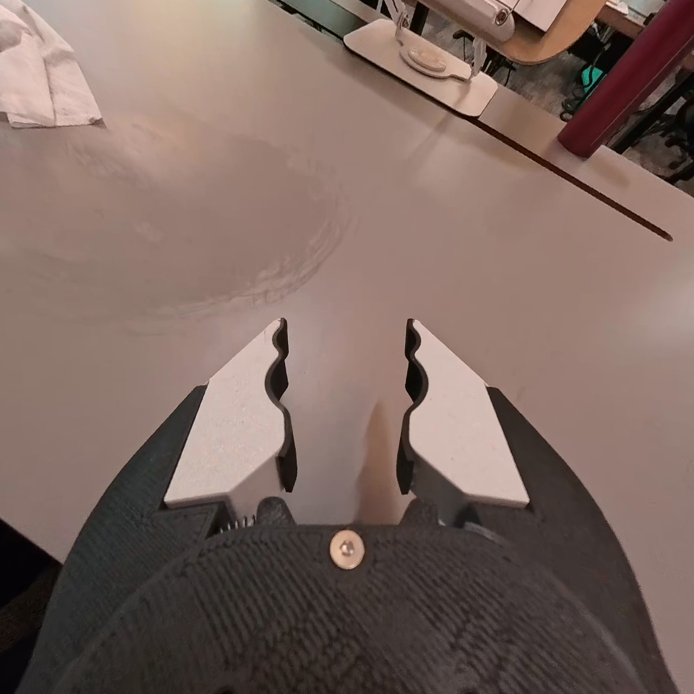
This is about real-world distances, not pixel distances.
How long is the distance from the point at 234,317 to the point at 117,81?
28.1 cm

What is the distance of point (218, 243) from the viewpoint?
0.742 ft

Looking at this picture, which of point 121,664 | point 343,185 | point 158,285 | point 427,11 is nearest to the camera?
point 121,664

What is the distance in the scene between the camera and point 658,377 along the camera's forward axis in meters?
0.28

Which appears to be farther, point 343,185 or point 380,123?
point 380,123

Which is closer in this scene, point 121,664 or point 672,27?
point 121,664

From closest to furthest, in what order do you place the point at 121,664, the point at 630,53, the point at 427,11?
the point at 121,664
the point at 630,53
the point at 427,11

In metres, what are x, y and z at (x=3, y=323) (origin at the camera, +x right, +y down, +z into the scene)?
(-0.198, -0.014, 0.168)

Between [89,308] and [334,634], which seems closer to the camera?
[334,634]

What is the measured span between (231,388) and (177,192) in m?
0.23

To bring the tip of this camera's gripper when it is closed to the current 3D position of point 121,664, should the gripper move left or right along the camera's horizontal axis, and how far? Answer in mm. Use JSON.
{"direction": "left", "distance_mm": 30}

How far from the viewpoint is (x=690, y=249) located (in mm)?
400

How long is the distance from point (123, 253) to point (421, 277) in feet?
0.76

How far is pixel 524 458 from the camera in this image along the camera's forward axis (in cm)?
6.9

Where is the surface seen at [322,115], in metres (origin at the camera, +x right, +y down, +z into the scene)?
(-0.028, -0.264, 0.333)

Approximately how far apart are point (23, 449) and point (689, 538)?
1.385 feet

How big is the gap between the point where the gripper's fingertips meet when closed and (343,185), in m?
0.20

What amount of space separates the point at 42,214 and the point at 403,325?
0.882 feet

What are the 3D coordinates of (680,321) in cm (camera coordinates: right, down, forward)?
(36.9, -2.8, 32.3)

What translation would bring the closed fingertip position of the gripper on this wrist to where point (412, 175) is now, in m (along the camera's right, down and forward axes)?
(0.073, -0.176, 0.172)

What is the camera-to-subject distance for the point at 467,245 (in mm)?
295

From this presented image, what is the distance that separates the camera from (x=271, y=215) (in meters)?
0.25

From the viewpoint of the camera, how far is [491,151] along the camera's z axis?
0.39 meters

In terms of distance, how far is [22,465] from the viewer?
143mm

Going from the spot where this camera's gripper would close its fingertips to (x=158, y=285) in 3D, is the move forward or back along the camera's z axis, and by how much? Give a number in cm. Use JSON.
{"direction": "forward", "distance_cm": 4.7}

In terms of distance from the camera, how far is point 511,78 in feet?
8.07

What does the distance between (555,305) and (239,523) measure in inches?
12.92
